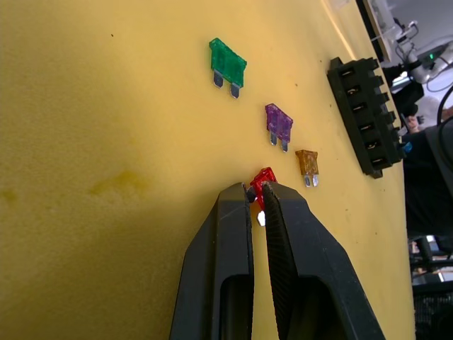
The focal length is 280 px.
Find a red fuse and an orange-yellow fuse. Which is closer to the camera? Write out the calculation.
Red fuse: pixel (264, 177), depth: about 11.3 cm
Orange-yellow fuse: pixel (306, 162), depth: about 15.0 cm
Compare the depths: 11.3 < 15.0
Answer: red fuse
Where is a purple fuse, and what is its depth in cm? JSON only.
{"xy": [278, 122], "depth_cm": 13.9}
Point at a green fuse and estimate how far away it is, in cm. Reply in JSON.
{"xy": [227, 64], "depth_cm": 11.8}
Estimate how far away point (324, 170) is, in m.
0.175
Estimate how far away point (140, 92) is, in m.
0.084
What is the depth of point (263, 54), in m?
0.156
